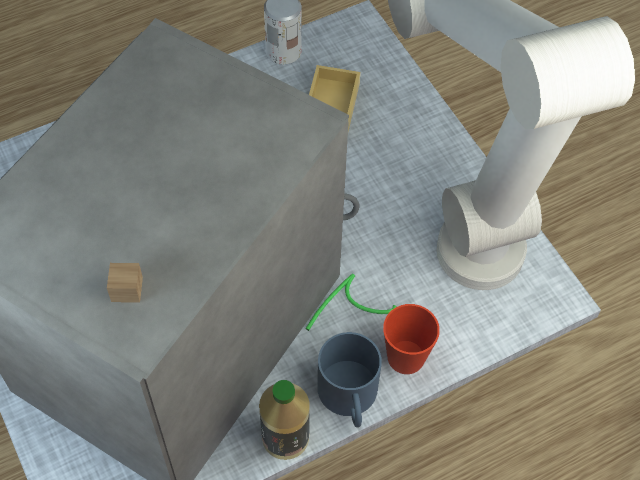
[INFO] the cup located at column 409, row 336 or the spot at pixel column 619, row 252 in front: the cup located at column 409, row 336
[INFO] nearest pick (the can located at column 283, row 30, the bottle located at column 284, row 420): the bottle
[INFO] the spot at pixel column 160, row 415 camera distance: 1.29 metres
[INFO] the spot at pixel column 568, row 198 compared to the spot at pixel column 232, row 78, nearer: the spot at pixel column 232, row 78
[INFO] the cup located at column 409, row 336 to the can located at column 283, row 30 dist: 0.60 metres
